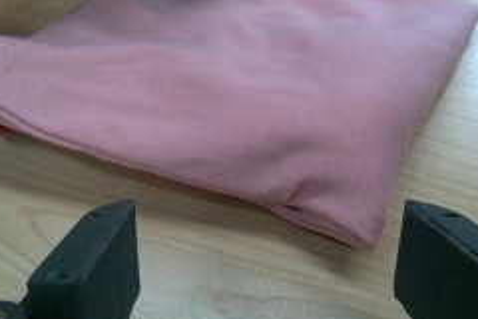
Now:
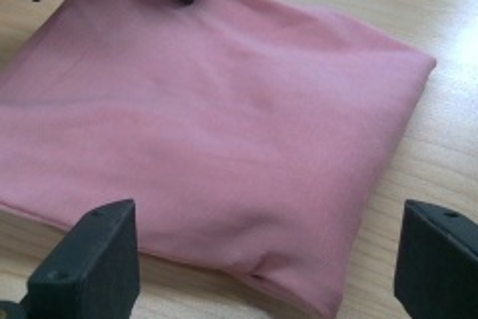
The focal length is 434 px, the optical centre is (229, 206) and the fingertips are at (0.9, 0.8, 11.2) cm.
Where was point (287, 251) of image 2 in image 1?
[326, 176]
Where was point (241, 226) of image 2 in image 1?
[278, 151]
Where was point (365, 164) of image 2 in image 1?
[408, 96]
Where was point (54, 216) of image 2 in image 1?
[92, 144]
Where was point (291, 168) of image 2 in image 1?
[331, 96]
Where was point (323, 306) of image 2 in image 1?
[364, 230]
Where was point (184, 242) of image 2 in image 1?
[219, 168]
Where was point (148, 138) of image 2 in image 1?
[185, 73]
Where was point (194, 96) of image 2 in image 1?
[232, 44]
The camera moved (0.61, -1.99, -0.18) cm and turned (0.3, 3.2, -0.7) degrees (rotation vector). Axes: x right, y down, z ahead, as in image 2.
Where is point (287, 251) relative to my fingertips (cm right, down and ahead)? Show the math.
In image 1: (326, 176)
Lens distortion: small
Without the rotation = (326, 176) rotated by (-0.3, -3.2, 0.7) degrees = (301, 180)
Disparity in y = 180 - 251 = -71 px
Pixels from centre = 180 - 206 = -26 px
Depth = (focal length * move down - pixels from centre * move ahead) / disparity = (434 * (-1.99) - (-26) * (-0.18)) / (-71) = (-863.66 - 4.68) / (-71) = -868.34 / (-71) = 12.2 cm
Right of the camera = (x - centre x) * depth / focal length = (287 - 229) * 12.2 / 434 = 1.6 cm
Down from the camera = (y - centre y) * depth / focal length = (251 - 206) * 12.2 / 434 = 1.3 cm
Offset = (right, down, depth) - fingertips = (1.6, 1.3, 12.2) - (0.9, 0.8, 11.2) = (0.7, 0.5, 1.0) cm
Between the fingers? maybe
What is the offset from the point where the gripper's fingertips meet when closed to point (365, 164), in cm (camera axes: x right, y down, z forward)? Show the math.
In image 1: (408, 96)
Lens distortion: small
Without the rotation = (408, 96) rotated by (-0.3, -3.2, 0.7) degrees = (381, 103)
Disparity in y = 103 - 164 = -61 px
Pixels from centre = 103 - 206 = -103 px
Depth = (focal length * move down - pixels from centre * move ahead) / disparity = (434 * (-1.99) - (-103) * (-0.18)) / (-61) = (-863.66 - 18.54) / (-61) = -882.2 / (-61) = 14.5 cm
Right of the camera = (x - centre x) * depth / focal length = (365 - 229) * 14.5 / 434 = 4.5 cm
Down from the camera = (y - centre y) * depth / focal length = (164 - 206) * 14.5 / 434 = -1.4 cm
Offset = (right, down, depth) - fingertips = (4.5, -1.4, 14.5) - (0.9, 0.8, 11.2) = (3.6, -2.2, 3.3) cm
Between the fingers? no
